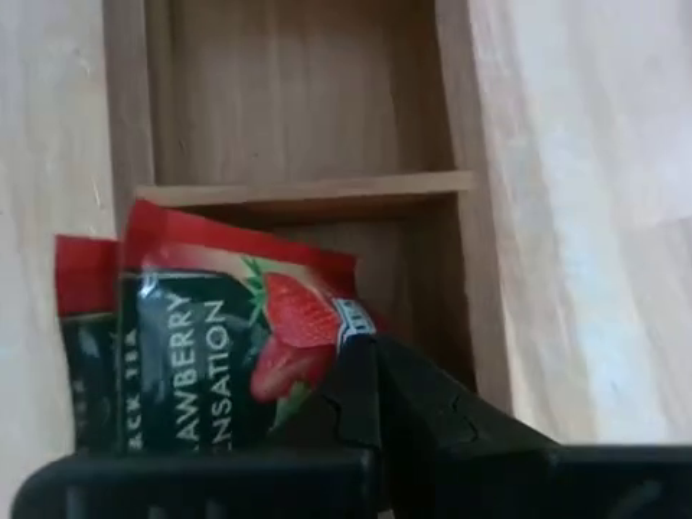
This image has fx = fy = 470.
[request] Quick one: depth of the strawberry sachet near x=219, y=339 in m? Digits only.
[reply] 0.082
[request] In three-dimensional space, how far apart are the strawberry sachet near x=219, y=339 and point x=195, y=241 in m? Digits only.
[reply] 0.018
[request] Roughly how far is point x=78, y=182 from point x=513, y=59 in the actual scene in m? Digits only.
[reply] 0.144
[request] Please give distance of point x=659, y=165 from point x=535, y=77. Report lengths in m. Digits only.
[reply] 0.054
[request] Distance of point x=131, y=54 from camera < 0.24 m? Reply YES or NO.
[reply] YES.
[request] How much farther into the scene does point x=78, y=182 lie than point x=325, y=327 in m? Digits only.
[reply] 0.035
